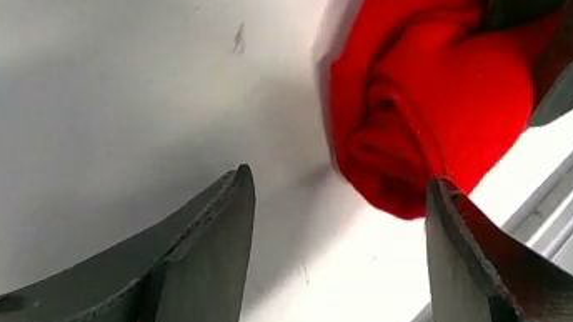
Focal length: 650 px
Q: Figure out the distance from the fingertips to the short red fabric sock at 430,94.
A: roughly 3.4 centimetres
